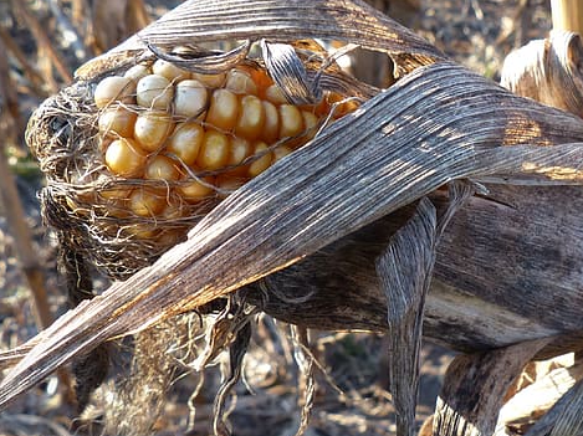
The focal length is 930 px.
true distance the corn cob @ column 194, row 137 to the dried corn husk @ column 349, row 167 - 4.7 centimetres
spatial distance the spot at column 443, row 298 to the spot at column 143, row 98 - 11.1 centimetres
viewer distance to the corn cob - 27.0 centimetres
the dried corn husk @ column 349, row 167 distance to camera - 26.1 centimetres
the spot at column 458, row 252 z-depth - 29.3 centimetres
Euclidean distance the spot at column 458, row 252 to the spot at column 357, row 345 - 55.9 centimetres
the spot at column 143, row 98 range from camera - 27.2 centimetres
